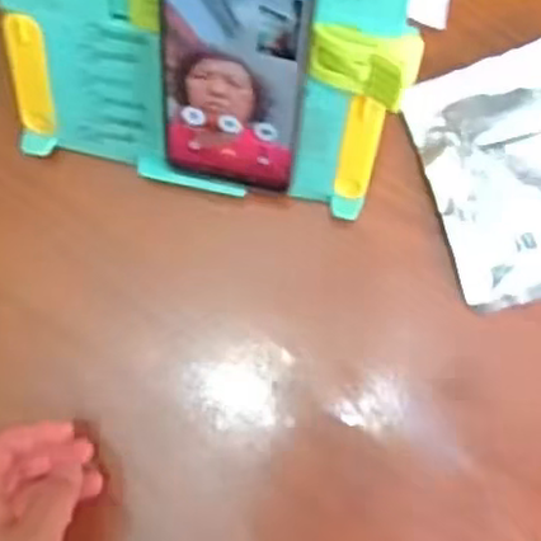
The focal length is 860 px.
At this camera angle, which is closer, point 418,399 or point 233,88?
point 233,88

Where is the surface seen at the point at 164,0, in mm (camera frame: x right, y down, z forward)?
(-50, -132, 432)

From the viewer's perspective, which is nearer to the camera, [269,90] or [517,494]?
[269,90]

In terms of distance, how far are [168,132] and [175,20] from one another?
0.257 ft

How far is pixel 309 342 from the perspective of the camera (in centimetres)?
54.6

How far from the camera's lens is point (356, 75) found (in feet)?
1.440

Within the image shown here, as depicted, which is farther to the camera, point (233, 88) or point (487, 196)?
point (487, 196)

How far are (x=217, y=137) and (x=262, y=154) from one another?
26 millimetres

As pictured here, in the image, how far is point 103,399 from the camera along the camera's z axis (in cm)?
53.9

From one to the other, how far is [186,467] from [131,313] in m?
0.100

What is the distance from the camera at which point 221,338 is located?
0.547 meters

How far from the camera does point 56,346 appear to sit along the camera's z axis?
54.1 centimetres

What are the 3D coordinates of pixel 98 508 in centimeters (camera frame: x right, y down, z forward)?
(-9.9, 14.1, 53.5)

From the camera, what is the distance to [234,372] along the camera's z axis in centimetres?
54.4

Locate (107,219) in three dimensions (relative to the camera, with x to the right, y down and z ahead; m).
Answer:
(-0.097, -0.032, 0.545)

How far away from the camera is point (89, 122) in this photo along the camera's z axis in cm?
52.5

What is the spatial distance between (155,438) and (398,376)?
15.2 centimetres

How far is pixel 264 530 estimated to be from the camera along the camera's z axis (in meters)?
0.531

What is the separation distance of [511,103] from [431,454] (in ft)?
0.743

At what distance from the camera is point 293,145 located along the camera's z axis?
1.620ft

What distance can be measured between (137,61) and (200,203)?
99 millimetres
